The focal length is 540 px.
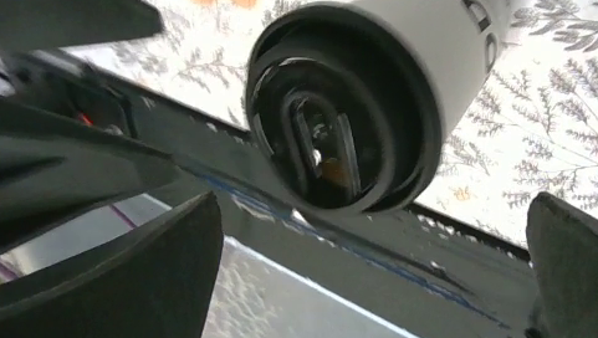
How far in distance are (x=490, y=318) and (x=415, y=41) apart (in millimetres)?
251

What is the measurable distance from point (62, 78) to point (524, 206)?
44.9 centimetres

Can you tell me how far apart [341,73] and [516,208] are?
181mm

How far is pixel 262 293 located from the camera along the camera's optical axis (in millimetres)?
540

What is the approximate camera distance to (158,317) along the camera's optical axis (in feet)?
0.37

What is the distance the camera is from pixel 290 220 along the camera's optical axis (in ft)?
1.49

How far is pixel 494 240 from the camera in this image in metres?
0.33

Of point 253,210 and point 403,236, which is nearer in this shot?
point 403,236

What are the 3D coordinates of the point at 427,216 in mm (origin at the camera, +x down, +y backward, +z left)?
(33, -361, -88)

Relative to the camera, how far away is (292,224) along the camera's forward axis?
45.3 cm

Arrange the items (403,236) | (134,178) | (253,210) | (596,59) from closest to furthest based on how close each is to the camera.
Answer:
1. (134,178)
2. (596,59)
3. (403,236)
4. (253,210)

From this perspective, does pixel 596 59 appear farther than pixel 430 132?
Yes

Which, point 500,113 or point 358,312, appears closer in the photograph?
point 500,113

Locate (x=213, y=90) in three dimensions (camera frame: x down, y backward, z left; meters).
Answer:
(-0.062, -0.433, 0.065)

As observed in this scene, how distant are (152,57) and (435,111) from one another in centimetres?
33.2

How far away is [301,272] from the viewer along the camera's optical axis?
1.567ft

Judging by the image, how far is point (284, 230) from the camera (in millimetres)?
462

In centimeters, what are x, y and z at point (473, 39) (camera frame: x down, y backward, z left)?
(-5.8, -22.7, -7.7)

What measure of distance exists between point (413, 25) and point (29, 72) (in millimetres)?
502

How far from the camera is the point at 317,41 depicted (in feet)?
0.62

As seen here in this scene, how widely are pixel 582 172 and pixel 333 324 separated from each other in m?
0.28

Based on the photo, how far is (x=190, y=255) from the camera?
0.13 metres

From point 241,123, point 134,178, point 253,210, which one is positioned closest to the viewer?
point 134,178
